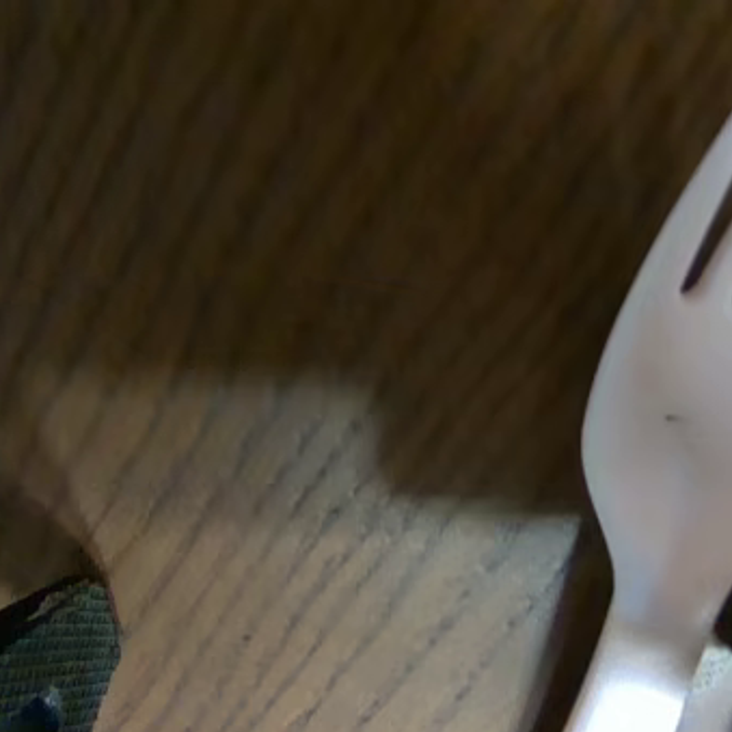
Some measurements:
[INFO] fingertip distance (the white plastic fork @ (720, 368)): 0.053 m.
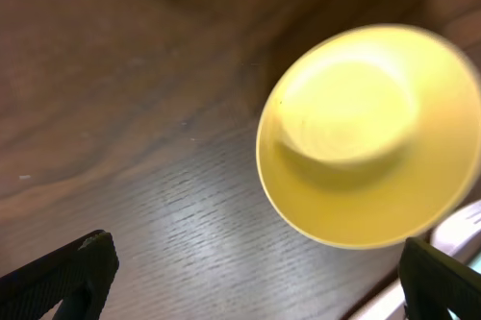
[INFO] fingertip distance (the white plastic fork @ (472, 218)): 0.210 m.
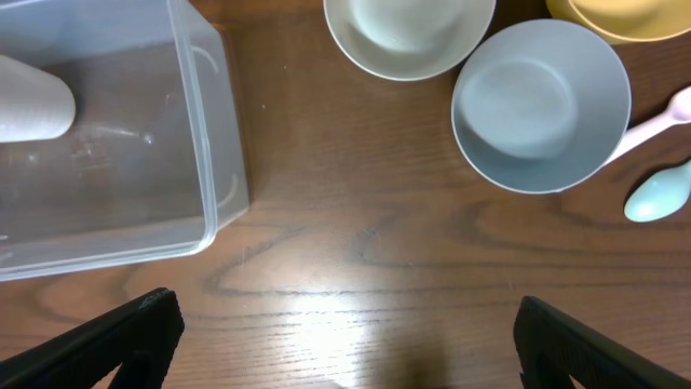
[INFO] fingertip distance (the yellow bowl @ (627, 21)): 0.331 m.
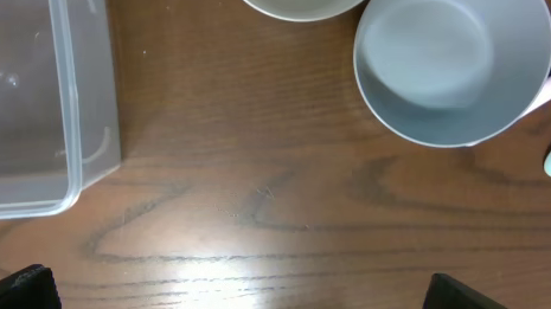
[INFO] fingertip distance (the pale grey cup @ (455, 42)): 0.274 m.
